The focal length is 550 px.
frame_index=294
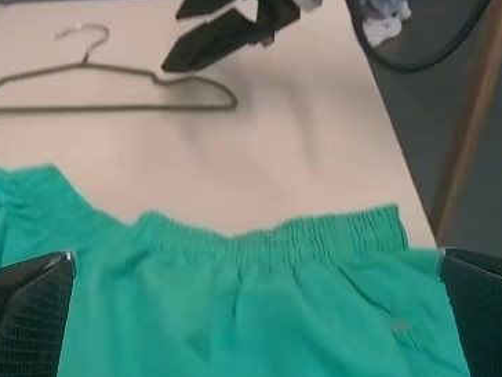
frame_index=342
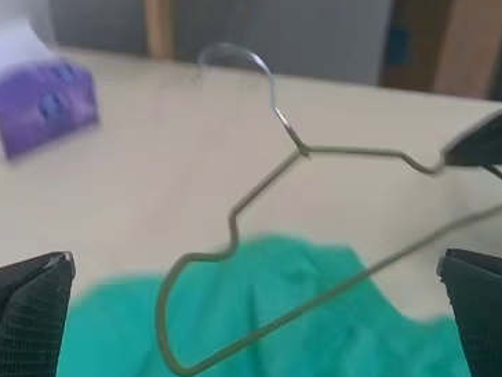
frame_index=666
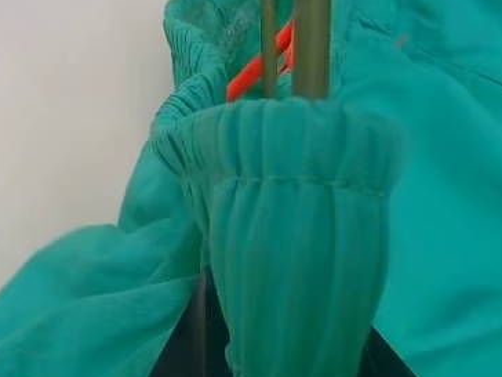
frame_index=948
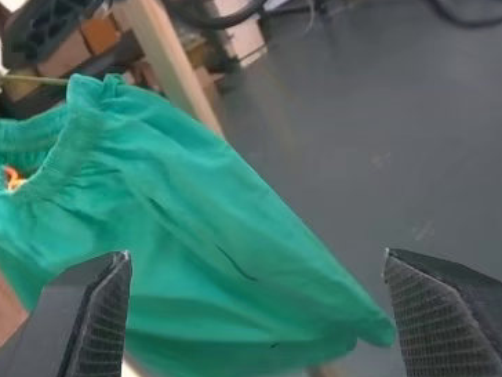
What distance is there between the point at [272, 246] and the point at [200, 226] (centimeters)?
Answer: 5.5
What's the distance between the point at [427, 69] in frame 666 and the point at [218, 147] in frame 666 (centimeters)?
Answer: 12.1
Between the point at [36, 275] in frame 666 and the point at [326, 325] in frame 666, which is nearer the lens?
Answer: point at [326, 325] in frame 666
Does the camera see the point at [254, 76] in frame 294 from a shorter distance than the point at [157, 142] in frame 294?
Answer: no
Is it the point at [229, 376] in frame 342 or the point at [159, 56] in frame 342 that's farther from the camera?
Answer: point at [159, 56] in frame 342
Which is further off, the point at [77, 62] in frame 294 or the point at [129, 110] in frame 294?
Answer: point at [77, 62] in frame 294
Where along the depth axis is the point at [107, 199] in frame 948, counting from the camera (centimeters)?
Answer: 40.6
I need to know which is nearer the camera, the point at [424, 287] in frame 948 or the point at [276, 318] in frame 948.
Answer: point at [424, 287] in frame 948
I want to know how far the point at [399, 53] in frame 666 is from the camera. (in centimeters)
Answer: 17.0
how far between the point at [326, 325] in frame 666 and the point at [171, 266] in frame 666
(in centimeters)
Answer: 6.5
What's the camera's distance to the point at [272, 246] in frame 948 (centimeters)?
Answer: 40.3
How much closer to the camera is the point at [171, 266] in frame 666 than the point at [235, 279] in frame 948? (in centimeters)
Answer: 30.3
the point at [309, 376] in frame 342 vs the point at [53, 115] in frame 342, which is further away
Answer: point at [53, 115] in frame 342
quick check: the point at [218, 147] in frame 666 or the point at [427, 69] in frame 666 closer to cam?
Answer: point at [218, 147] in frame 666
